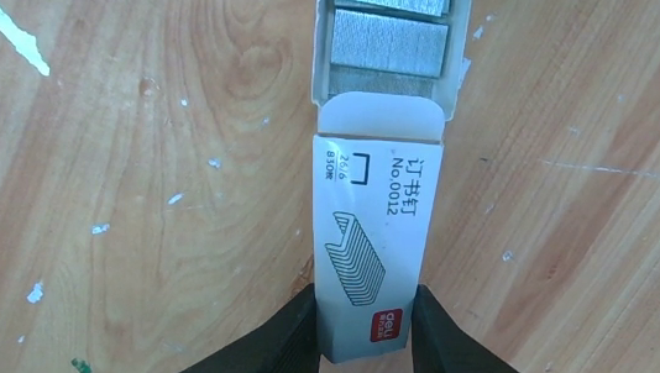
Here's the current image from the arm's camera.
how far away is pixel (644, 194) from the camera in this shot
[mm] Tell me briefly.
Judging by eye, pixel (644, 194) is 146 mm from the camera.
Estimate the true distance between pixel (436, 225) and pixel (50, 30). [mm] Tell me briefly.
Between pixel (436, 225) and pixel (50, 30), the distance is 104 mm.
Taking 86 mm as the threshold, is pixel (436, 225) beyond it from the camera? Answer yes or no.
Yes.
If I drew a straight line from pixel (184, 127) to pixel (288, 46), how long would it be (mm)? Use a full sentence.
Taking depth into account, pixel (184, 127) and pixel (288, 46) are 32 mm apart.
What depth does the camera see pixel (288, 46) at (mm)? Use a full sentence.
From the viewpoint of this photo, pixel (288, 46) is 131 mm away.
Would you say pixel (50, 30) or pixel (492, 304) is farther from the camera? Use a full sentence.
Seen from the camera, of pixel (50, 30) and pixel (492, 304) the further one is pixel (492, 304).
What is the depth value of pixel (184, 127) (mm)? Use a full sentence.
The distance from the camera to pixel (184, 127) comes out to 136 mm.
